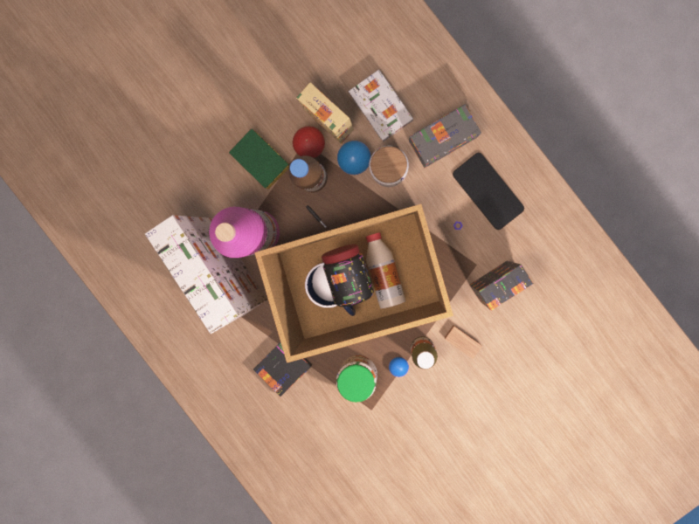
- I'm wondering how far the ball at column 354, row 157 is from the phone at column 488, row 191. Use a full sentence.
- The distance from the phone at column 488, row 191 to the ball at column 354, row 157 is 0.28 meters.
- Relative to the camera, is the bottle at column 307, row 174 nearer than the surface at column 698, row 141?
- yes
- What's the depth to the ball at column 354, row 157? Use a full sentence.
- The depth of the ball at column 354, row 157 is 1.47 meters.
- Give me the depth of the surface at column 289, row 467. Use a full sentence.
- The distance from the camera to the surface at column 289, row 467 is 1.57 meters.
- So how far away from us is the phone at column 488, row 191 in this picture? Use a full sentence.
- The picture puts the phone at column 488, row 191 at a depth of 1.52 meters.
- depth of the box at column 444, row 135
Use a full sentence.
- Measured from the camera, the box at column 444, row 135 is 1.45 meters away.
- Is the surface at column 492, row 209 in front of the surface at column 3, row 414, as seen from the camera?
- yes
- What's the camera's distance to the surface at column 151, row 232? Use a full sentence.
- From the lens, the surface at column 151, row 232 is about 1.26 meters away.
